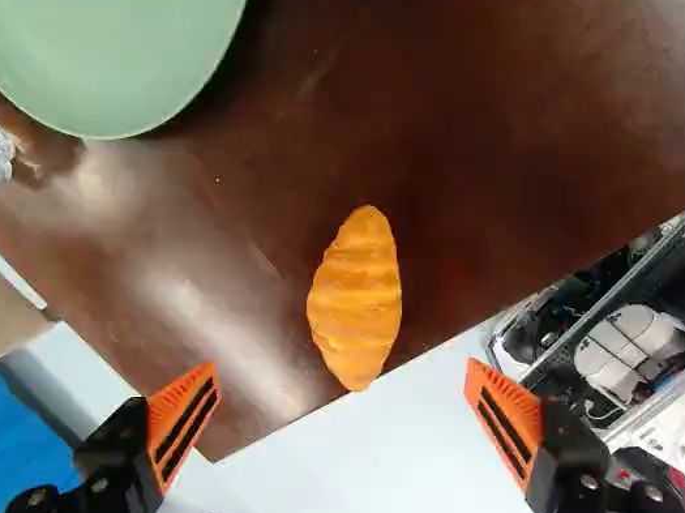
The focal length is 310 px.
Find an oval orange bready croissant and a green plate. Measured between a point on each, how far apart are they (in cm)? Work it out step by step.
Oval orange bready croissant: pixel (352, 306), depth ~ 20.4 cm
Green plate: pixel (101, 50), depth ~ 21.2 cm
Offset in the image plane ~ 24.8 cm
Depth offset = 21.2 - 20.4 = 0.8 cm
Straight-line distance = sqrt(offset in the image plane**2 + depth offset**2) = sqrt(24.8**2 + 0.8**2) = 24.8 cm
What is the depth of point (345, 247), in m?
0.205
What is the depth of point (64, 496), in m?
0.104
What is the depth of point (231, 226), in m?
0.248
